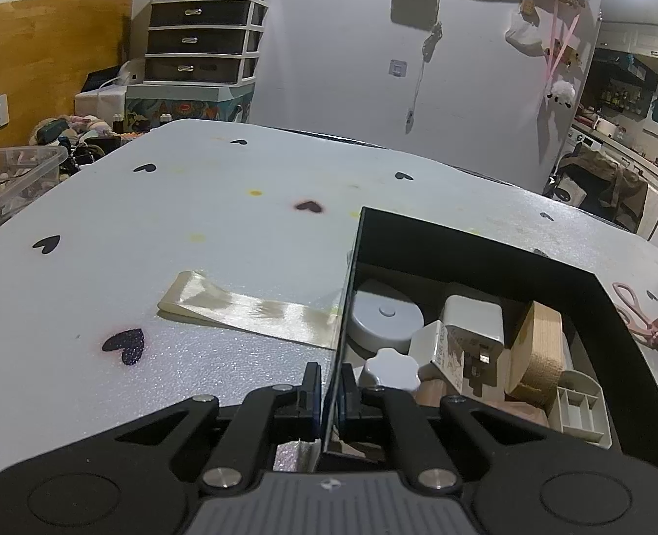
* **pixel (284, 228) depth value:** 34.2 cm
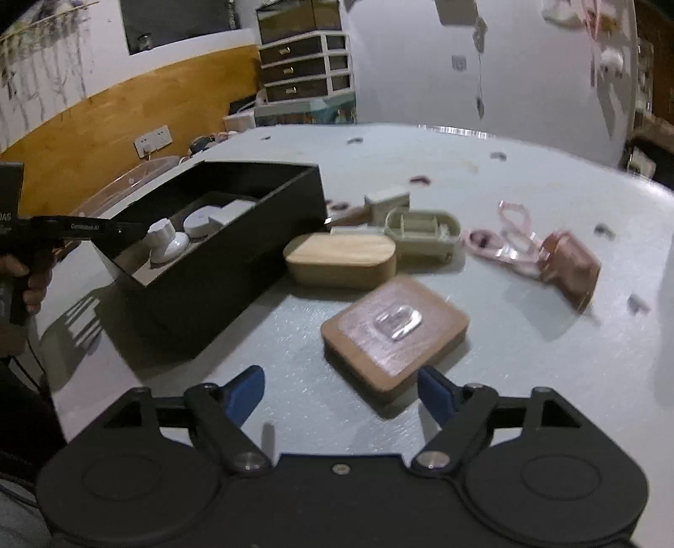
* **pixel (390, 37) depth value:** 94.9 cm
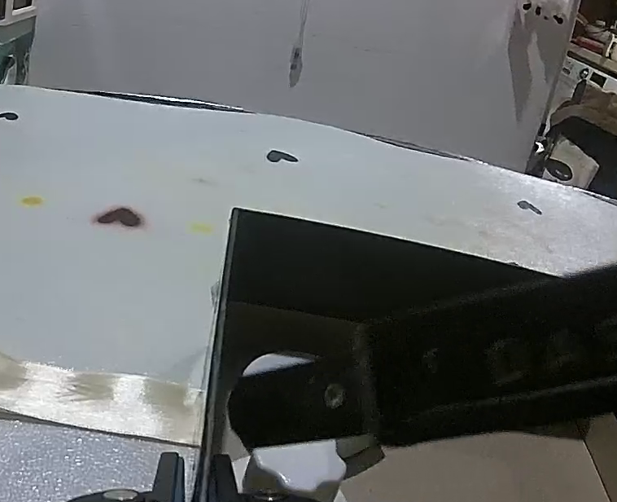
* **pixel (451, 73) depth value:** 129.5 cm
